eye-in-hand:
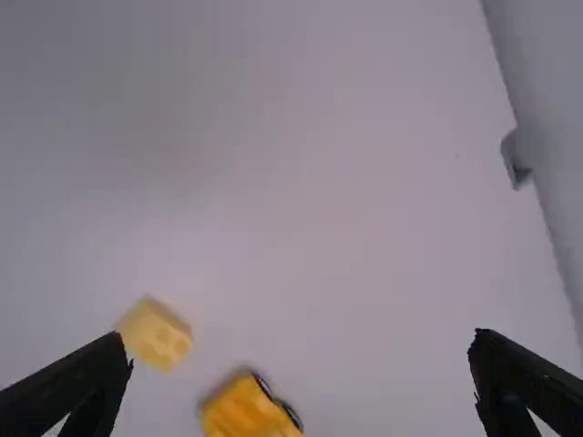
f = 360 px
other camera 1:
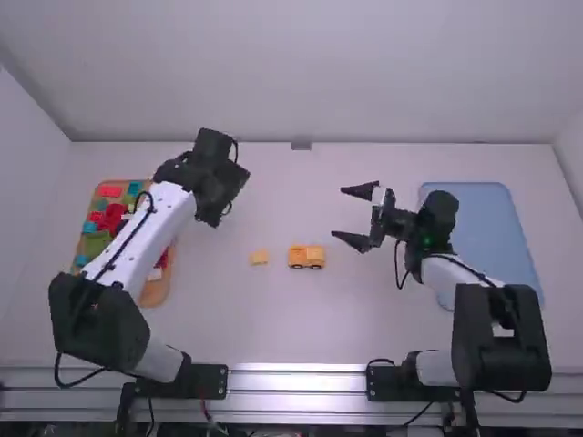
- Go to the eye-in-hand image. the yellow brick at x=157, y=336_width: 5.4 cm.
